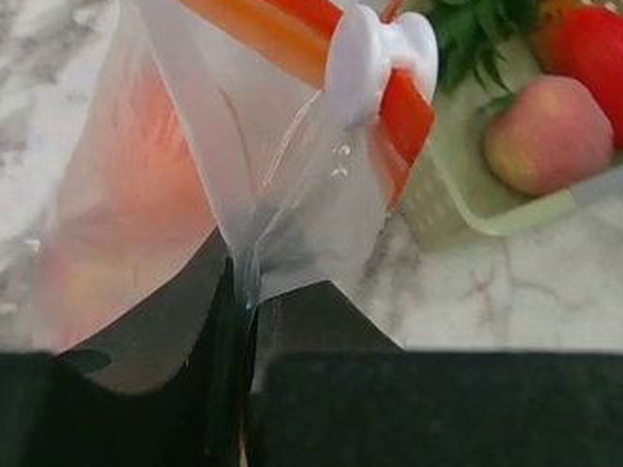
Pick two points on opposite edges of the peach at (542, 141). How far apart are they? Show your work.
Real size ≈ 7.1 cm
Endpoints: (495, 173), (596, 105)
Apparent size = sqrt((596 - 495)^2 + (173 - 105)^2) = 122 px
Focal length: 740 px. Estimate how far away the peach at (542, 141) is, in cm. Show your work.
Distance from the camera = focal length * real size / apparent size = 740 * 7.1 / 122 = 43.1 cm
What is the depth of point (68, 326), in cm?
38.5
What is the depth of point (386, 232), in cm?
45.0
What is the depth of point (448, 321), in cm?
43.4
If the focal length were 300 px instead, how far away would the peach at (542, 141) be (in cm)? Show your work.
Distance from the camera = focal length * real size / apparent size = 300 * 7.1 / 122 = 17.5 cm
